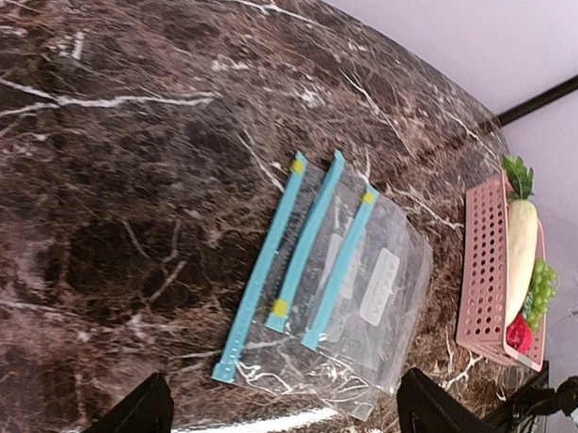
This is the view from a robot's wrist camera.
Operator: Work out how far the surface at 492,378 is from the camera's viewpoint. [m] A rough figure will do.
Robot: 0.44 meters
Operator: Quick one: depth of the surface at 181,104 in m? A rough figure will do.
Robot: 0.28 meters
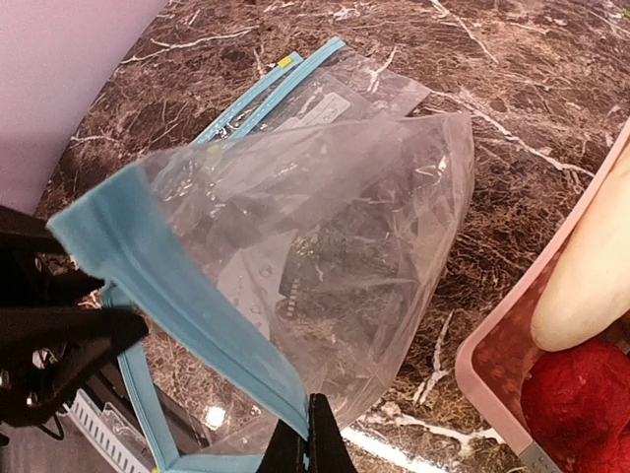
Operator: Work out how far the surface at 163,68 is from the camera's viewpoint. [m] A rough figure will do.
Robot: 0.43 meters
Operator: Quick one: depth of the surface at 407,207 in m? A rough figure will do.
Robot: 0.26 meters
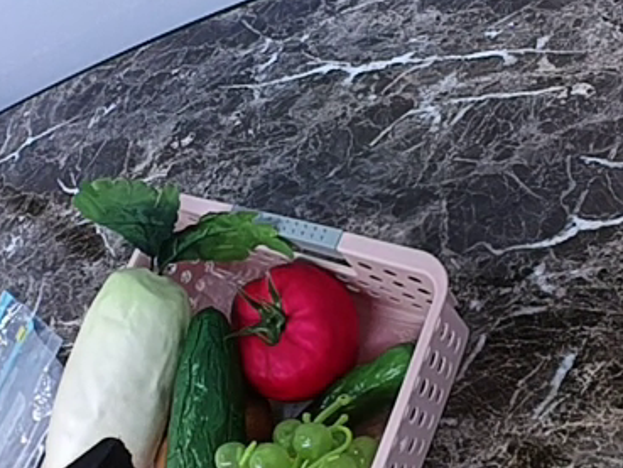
Operator: Work out how far the surface at 56,326 is from the camera's viewpoint. [m] A rough figure will do.
Robot: 0.51 meters
Operator: Quick one: depth of the surface at 387,438 in m? A rough figure will do.
Robot: 0.24 meters
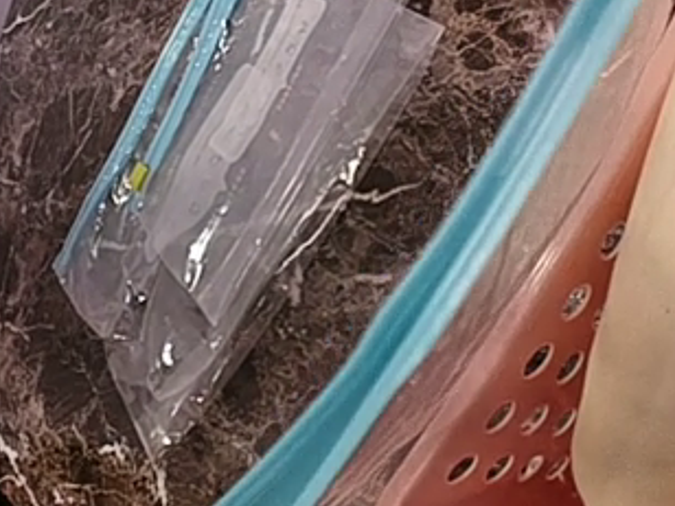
Operator: Work out how far the surface at 623,250 is from the camera's viewpoint. [m] A rough figure will do.
Robot: 0.13 meters
Operator: Quick one: depth of the surface at 612,439 in m? A rough figure will do.
Robot: 0.13 meters
